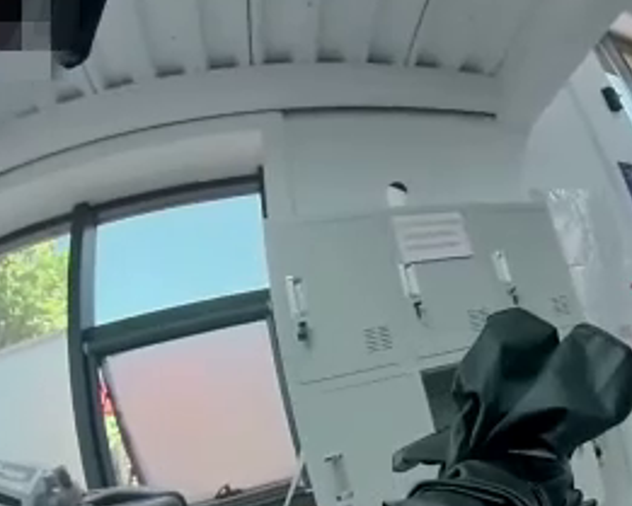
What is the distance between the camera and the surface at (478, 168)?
Roughly 180.1 centimetres.

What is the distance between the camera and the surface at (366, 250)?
Roughly 104.9 centimetres.

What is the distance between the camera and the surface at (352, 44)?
Roughly 182.3 centimetres.

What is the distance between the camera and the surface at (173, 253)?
Roughly 197.8 centimetres.

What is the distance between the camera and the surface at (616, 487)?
Roughly 69.8 centimetres.

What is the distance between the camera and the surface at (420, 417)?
Roughly 84.3 centimetres.

